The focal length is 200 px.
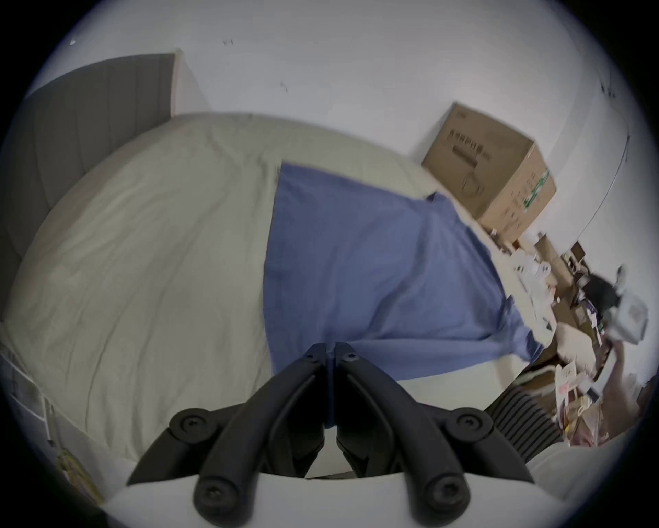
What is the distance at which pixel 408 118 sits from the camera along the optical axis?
852 millimetres

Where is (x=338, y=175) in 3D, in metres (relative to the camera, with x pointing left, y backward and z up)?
(-0.022, -0.437, 0.216)

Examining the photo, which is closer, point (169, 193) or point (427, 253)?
point (169, 193)

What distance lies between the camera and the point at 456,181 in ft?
2.71

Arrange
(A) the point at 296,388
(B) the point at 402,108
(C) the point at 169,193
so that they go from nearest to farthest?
(A) the point at 296,388 → (C) the point at 169,193 → (B) the point at 402,108

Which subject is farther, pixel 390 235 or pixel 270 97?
pixel 270 97

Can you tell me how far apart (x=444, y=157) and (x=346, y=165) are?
79.9 centimetres

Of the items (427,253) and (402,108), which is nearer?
(427,253)

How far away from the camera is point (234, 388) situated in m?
0.14

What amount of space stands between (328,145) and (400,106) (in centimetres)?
62.3

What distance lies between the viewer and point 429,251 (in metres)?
0.36

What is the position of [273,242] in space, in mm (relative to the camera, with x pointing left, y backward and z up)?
(75, -250, 30)

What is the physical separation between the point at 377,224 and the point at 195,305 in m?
0.32

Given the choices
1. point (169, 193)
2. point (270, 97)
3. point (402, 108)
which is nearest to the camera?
point (169, 193)

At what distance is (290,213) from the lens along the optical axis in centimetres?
29.6

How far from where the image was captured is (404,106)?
2.612 ft

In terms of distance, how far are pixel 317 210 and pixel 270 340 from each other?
22.0 centimetres

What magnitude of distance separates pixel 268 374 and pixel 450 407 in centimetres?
23.1

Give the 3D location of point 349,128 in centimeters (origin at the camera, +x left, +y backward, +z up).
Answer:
(-11.0, -89.1, 74.5)

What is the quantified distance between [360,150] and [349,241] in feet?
1.98

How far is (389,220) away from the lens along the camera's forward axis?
0.38 m

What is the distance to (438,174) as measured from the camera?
3.126 feet

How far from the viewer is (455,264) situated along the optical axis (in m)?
0.36
